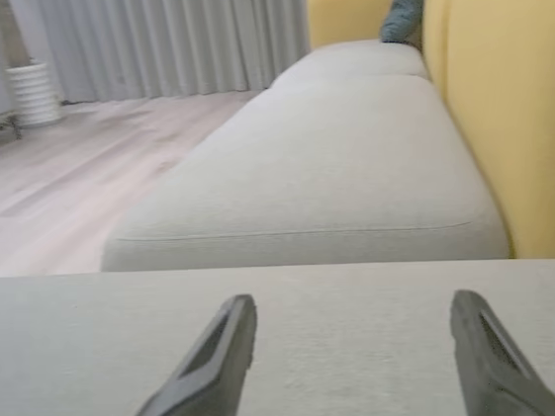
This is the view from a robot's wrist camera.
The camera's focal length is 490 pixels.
1. What distance separates point [301, 119] from the camera, in cm? Roughly is fine. Say it as you would aloud.
one hundred four centimetres
2. Looking at this photo, what's the depth of point [503, 122], in cm? Roughly is fine. Say it as you would aloud.
sixty-eight centimetres
3. Camera distance of point [97, 61], in cm? Roughly is fine. Say it as you would aloud.
four hundred ten centimetres
